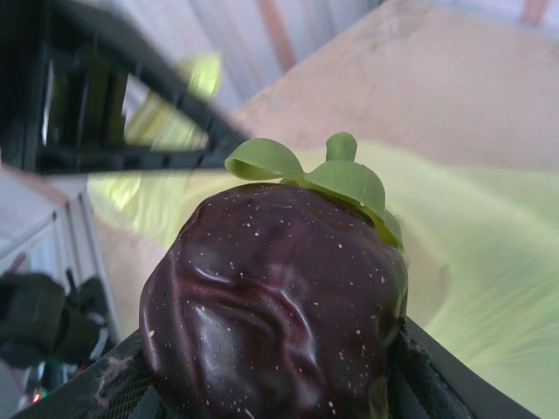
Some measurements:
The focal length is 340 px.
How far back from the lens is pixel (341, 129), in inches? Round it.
20 inches.
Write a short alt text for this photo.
Close-up of a glossy dark purple mangosteen with a green top, against a blurry background.
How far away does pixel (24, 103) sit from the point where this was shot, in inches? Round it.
5 inches.
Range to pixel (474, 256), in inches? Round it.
14 inches.
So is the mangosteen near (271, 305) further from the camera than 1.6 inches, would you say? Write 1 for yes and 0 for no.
1
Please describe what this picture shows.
A shiny, dark purple mangosteen with green leaf-like parts on top is close to the camera, with black gripper parts around it and a pale yellow-green cloth-like material on a tan surface blurred behind.
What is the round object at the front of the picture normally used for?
Eating, if it's real, or decoration or play if it's fake
